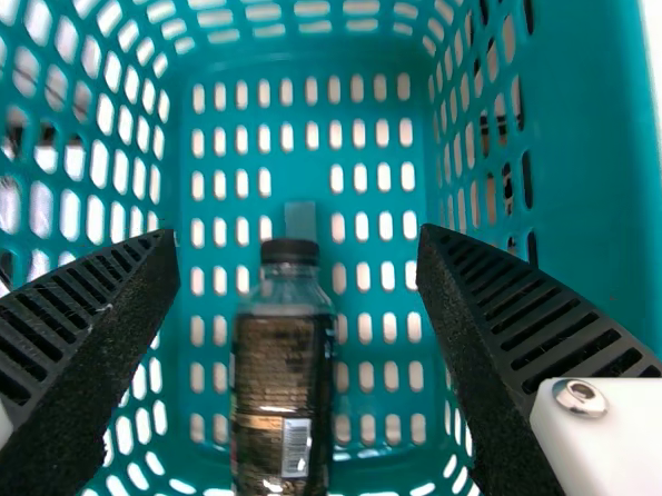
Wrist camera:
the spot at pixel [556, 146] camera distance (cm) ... 16.1
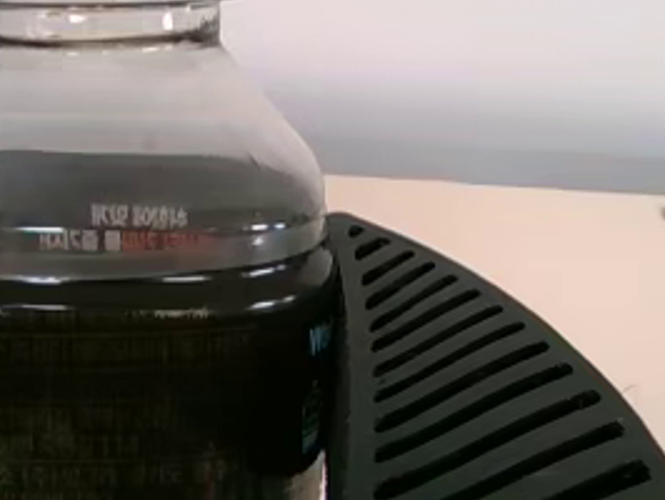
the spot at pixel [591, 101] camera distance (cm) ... 65.5
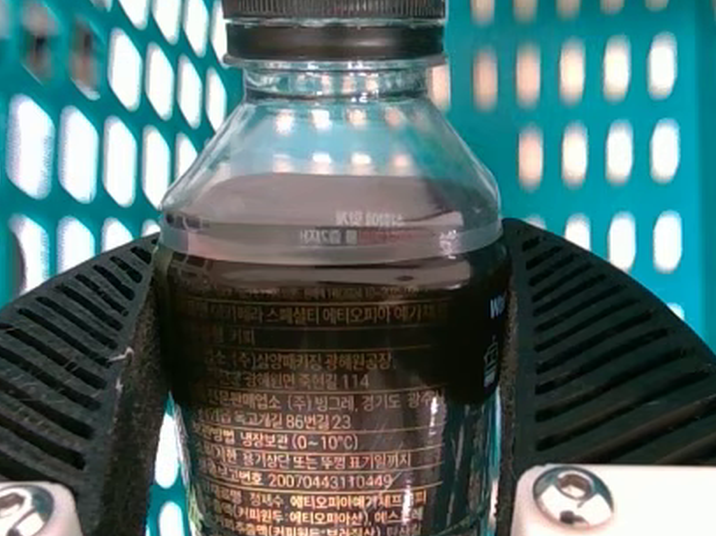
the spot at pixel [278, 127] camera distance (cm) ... 10.8
